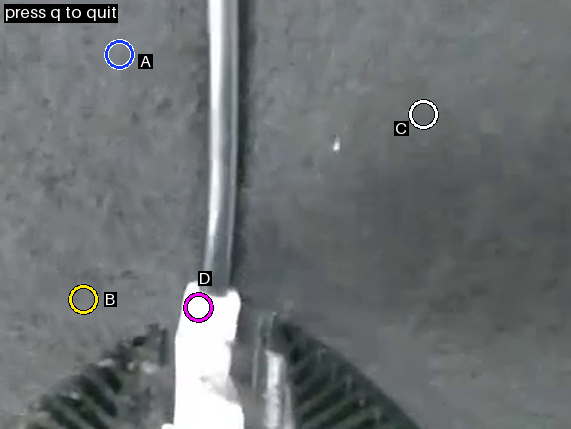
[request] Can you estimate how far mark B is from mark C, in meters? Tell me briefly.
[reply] Measured in 3D, the distance from mark C to mark B is 0.067 m.
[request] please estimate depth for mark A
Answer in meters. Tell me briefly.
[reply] In camera coordinates, mark A has a depth of 0.107 m.
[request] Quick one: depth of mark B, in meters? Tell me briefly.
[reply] Mark B lies at roughly 0.128 m from the camera.
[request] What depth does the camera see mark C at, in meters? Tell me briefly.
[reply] In camera coordinates, mark C has a depth of 0.113 m.
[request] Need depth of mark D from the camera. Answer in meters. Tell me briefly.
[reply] Mark D lies at roughly 0.123 m from the camera.
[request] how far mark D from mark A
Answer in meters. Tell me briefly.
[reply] Measured point to point, mark D and mark A are 0.044 m apart.
